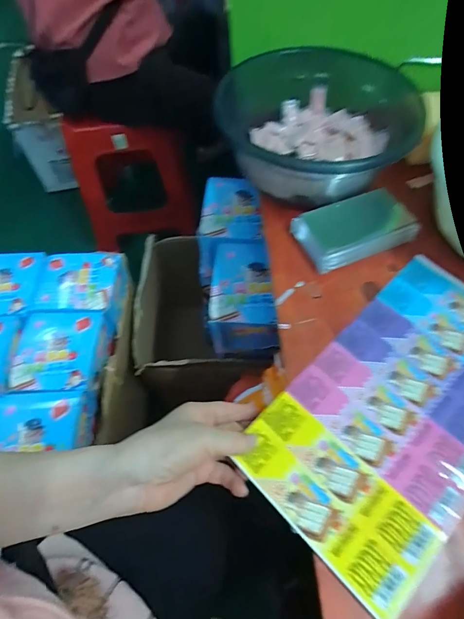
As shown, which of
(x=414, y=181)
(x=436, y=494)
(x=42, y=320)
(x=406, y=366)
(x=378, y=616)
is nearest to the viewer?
(x=378, y=616)

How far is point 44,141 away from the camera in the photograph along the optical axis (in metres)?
1.221

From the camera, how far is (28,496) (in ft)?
0.880

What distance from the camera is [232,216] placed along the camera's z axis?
0.681 m

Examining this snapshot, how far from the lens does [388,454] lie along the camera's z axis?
320mm

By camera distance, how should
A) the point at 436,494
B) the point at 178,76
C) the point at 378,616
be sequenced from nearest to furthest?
the point at 378,616 < the point at 436,494 < the point at 178,76

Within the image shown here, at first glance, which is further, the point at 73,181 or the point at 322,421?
the point at 73,181

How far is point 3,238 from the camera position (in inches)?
58.67

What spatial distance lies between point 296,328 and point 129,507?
0.240 meters

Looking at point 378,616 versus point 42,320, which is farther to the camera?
point 42,320

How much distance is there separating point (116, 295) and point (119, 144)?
1.626 ft

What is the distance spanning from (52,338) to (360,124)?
66.6cm

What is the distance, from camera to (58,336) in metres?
0.690

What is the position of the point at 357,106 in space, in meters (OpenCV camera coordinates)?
(0.193, -0.313, 0.541)

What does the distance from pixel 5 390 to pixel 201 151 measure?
98.9cm

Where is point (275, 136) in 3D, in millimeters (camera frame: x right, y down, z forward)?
(66, -263, 534)

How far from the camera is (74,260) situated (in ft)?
2.515

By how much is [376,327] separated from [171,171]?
1.101 meters

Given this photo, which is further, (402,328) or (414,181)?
(414,181)

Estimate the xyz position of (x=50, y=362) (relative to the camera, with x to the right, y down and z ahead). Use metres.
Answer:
(-0.339, 0.099, 0.655)

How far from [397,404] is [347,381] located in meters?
0.052

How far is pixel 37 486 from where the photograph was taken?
271mm

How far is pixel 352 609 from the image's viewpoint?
0.905 feet
